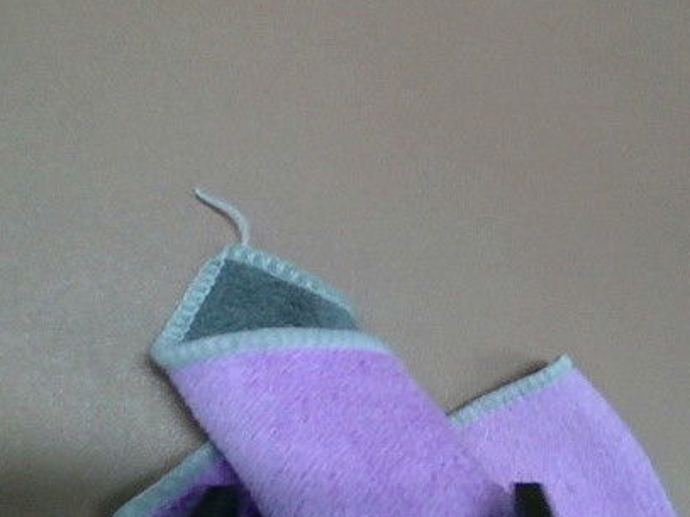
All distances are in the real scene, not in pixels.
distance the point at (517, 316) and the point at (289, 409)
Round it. 0.09 metres
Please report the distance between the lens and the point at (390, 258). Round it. 0.20 metres
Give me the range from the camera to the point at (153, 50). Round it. 0.20 metres
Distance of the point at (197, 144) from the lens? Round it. 0.20 metres
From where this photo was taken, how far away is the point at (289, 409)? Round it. 0.15 metres
